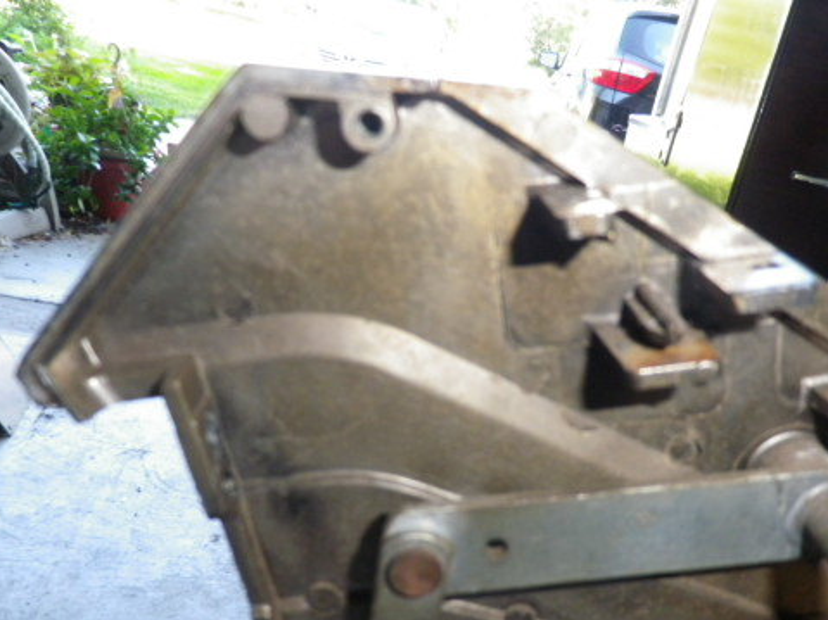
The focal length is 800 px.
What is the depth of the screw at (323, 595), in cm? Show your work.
Edge pixels: (306, 597), (344, 597)
True span ≈ 2.2 cm
Span in pixels = 344 - 306 = 38 px
Distance = focal length · true span / span in pixels = 800 · 2.2 / 38 = 46.3 cm
